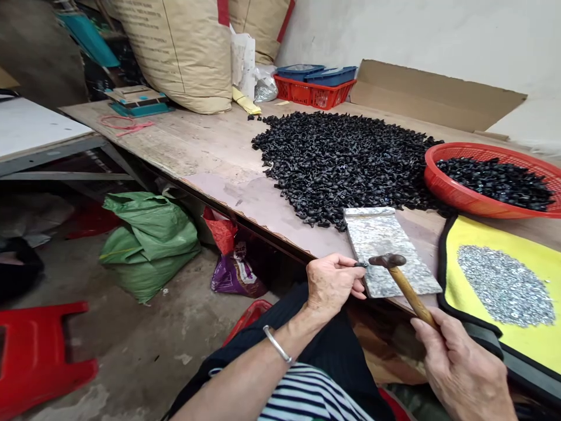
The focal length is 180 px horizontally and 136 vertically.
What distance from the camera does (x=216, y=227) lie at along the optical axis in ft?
1.844

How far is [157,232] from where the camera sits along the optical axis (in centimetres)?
69.3

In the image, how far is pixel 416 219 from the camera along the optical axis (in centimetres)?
39.6

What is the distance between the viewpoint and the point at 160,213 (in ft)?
2.135

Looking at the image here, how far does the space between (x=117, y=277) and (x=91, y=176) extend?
674 millimetres

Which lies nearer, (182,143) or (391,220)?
(391,220)

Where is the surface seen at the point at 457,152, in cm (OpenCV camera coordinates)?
(47.2, -20.5, 46.9)

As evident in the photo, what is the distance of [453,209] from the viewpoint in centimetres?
41.1

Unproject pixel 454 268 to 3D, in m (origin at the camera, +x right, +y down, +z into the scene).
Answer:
(0.292, 0.129, 0.296)

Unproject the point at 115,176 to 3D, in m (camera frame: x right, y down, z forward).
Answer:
(-0.624, -0.171, 0.728)

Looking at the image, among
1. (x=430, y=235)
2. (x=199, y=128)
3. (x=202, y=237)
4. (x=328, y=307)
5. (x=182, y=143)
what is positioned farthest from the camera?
(x=202, y=237)

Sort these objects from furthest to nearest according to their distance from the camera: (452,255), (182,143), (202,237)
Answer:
(202,237) > (182,143) > (452,255)

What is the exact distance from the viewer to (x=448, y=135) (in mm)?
684

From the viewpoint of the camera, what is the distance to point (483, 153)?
46.0cm

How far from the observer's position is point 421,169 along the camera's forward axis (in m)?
0.488

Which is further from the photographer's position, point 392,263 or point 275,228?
point 275,228

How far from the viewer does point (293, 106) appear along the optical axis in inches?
32.38

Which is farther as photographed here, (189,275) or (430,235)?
(189,275)

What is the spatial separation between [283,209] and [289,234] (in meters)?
0.079

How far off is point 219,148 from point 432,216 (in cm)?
62.2

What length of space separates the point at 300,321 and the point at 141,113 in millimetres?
974

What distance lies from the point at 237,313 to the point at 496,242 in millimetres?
997

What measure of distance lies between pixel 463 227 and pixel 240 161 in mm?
568
